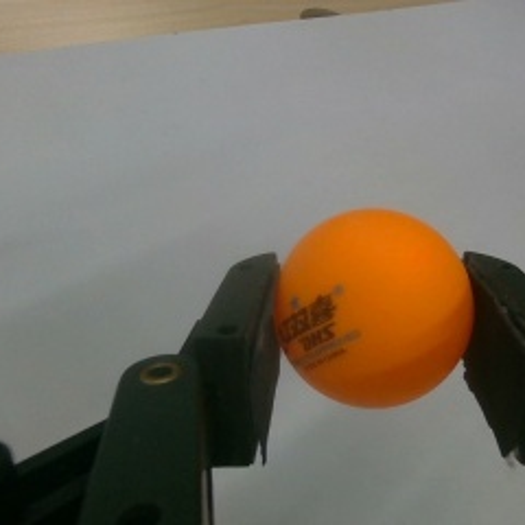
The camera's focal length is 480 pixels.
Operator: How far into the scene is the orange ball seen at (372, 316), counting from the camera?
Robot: Roughly 2.8 in.
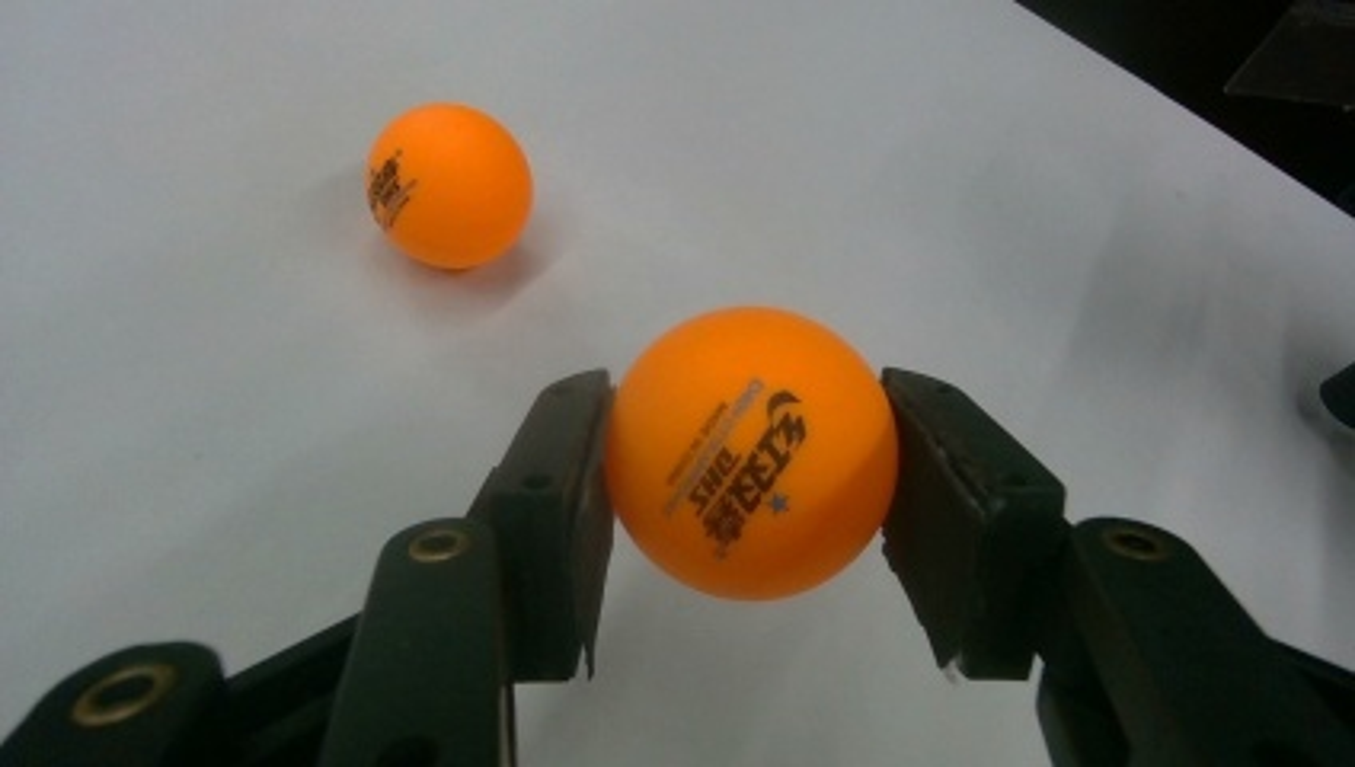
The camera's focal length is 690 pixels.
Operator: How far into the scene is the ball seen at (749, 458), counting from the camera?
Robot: Roughly 2.8 in.
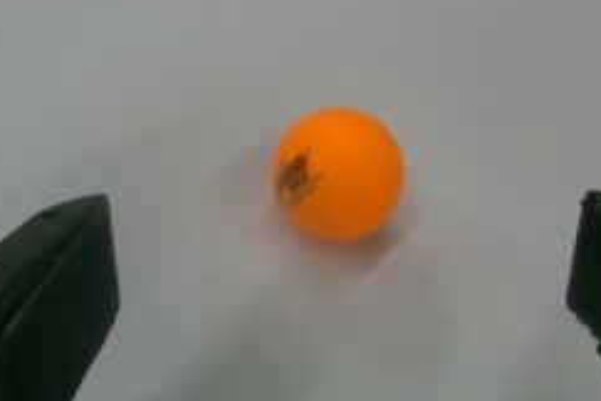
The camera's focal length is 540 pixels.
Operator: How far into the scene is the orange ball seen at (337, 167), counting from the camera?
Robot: Roughly 5.7 in.
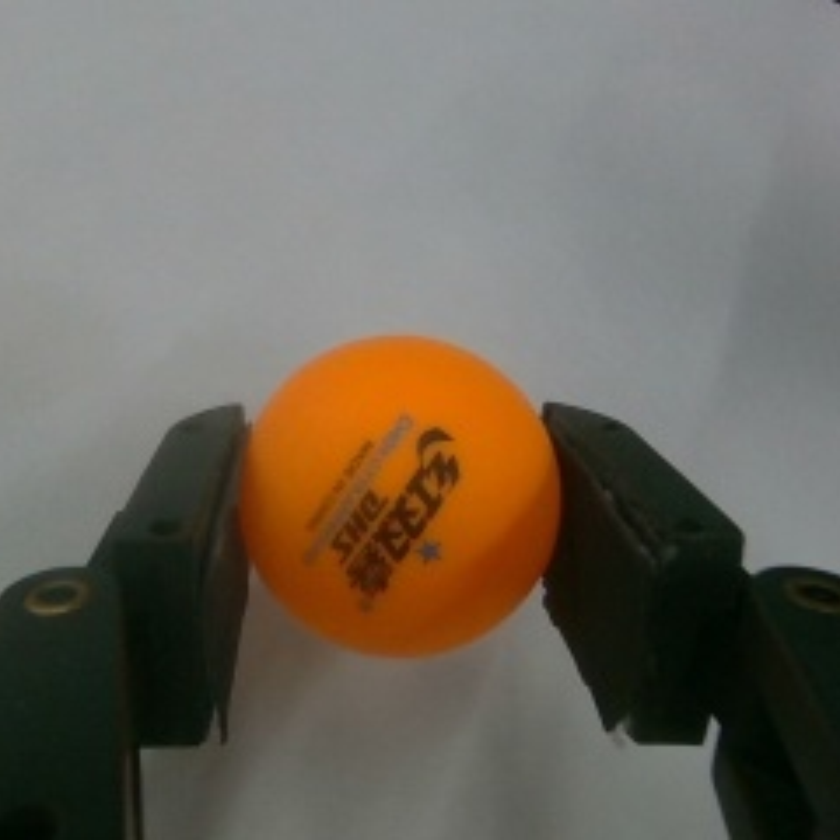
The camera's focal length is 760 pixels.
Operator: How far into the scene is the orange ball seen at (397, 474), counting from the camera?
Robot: Roughly 2.7 in.
